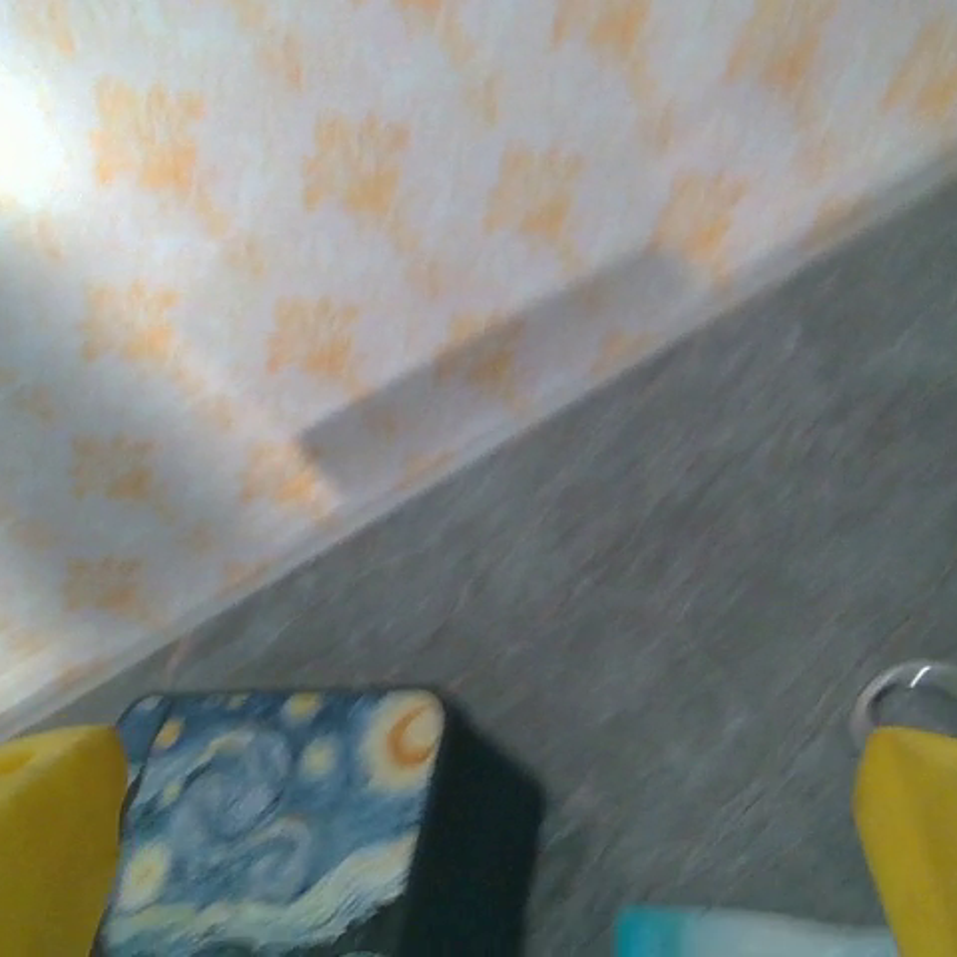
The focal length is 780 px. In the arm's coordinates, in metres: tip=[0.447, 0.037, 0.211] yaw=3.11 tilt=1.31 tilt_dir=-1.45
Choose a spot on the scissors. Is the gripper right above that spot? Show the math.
Scissors: pixel (938, 676)
Going straight down, the gripper lands: below the image
Error right in the image ≈ 0.061 m
Error up in the image ≈ 0.095 m
Image right, in the arm's axes = (cos(yaw), sin(yaw)) = (cos(3.11), sin(3.11)) = (-1.000, 0.032)
Image up, in the arm's axes = (-sin(yaw), cos(yaw)) = (-0.032, -1.000)
Move = error right · image right + error up · image up = 0.061 · (-1.000, 0.032) + 0.095 · (-0.032, -1.000) = (-0.064, -0.093) m
New position = tip + move = (0.447, 0.037) + (-0.064, -0.093) = (0.383, -0.056) m
Distance to move = √((-0.064)² + (-0.093)²) = 0.113 m
Lined up (within 0.02 m)? 0.113 ≥ 0.02, so no
